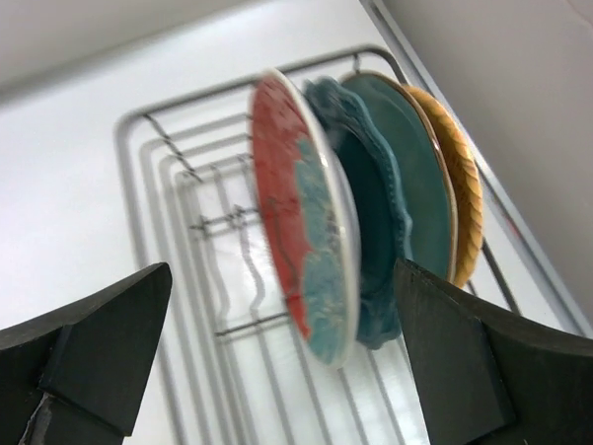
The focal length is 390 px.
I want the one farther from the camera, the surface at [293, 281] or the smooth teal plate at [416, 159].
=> The surface at [293, 281].
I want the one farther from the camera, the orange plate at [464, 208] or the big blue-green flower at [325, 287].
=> The big blue-green flower.
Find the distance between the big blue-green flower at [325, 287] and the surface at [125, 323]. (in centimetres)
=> 19.0 cm.
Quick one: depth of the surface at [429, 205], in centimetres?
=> 21.6 cm.
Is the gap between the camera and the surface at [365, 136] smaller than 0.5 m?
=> Yes.
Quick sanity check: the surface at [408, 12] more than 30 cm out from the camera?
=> Yes.
